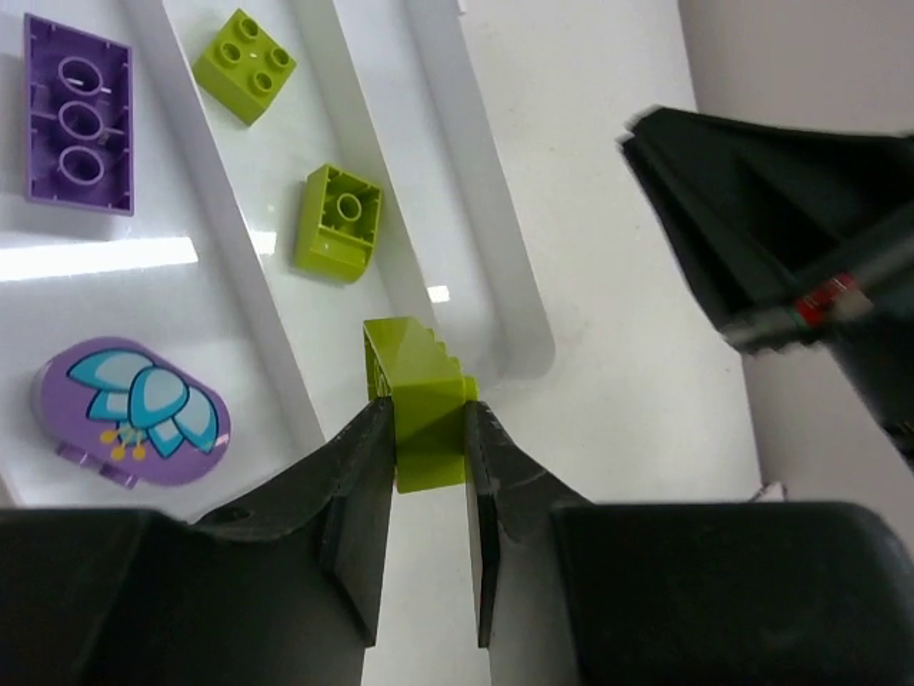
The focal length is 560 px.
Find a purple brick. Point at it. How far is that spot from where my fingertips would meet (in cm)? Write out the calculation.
Where the fingertips would meet: at (437, 412), depth ≈ 14.9 cm
Purple brick: at (77, 72), depth ≈ 19.7 cm
Forward = object depth - fingertip depth = 19.7 - 14.9 = 4.8 cm
Right of the fingertips ≈ -13.0 cm
Down from the fingertips ≈ -11.5 cm
Total distance = √(forward² + right² + down²) = √(4.8² + (-13.0)² + (-11.5)²) = 18.0 cm
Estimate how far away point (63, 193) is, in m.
0.191
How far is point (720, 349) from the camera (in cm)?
59.8
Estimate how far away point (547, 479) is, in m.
0.091
